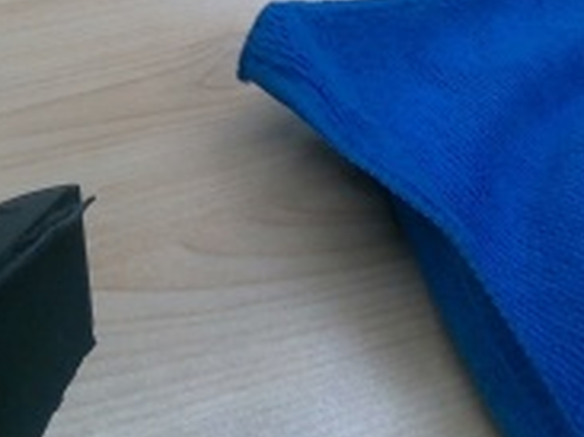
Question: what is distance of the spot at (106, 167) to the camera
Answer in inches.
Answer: 7.5 inches.

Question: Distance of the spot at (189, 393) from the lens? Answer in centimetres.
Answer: 16.3 centimetres.

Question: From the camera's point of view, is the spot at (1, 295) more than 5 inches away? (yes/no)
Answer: No.

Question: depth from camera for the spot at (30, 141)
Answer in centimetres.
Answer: 19.3 centimetres.

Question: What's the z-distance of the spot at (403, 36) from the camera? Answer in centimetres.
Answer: 22.0 centimetres.

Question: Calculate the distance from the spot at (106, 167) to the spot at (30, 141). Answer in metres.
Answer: 0.023 metres.

